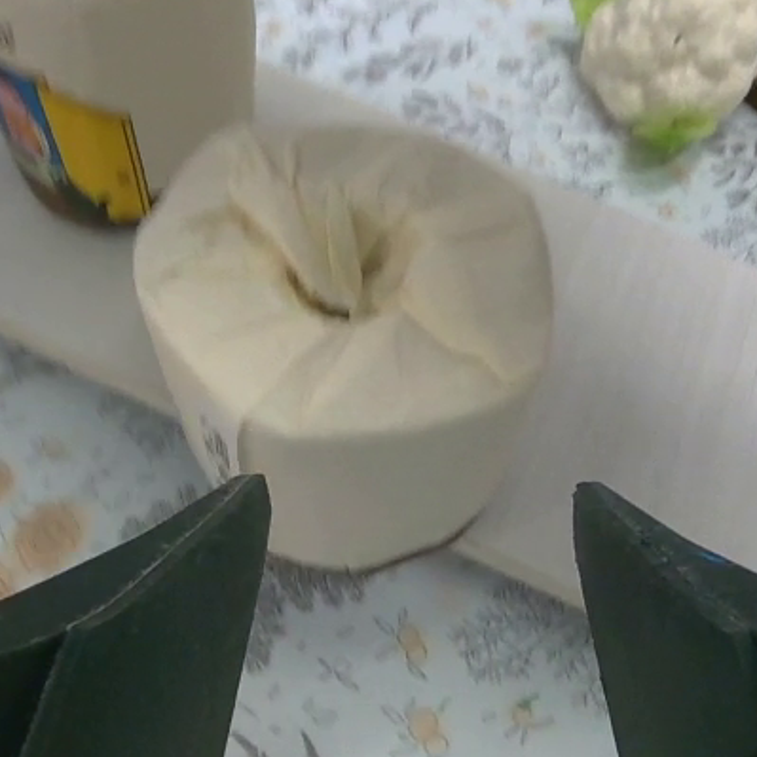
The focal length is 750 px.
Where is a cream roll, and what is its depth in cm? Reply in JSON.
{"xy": [342, 327], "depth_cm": 19.2}
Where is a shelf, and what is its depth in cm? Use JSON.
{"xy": [725, 420], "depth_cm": 32.5}
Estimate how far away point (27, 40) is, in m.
0.245
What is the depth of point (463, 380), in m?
0.187
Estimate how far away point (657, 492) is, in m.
0.304
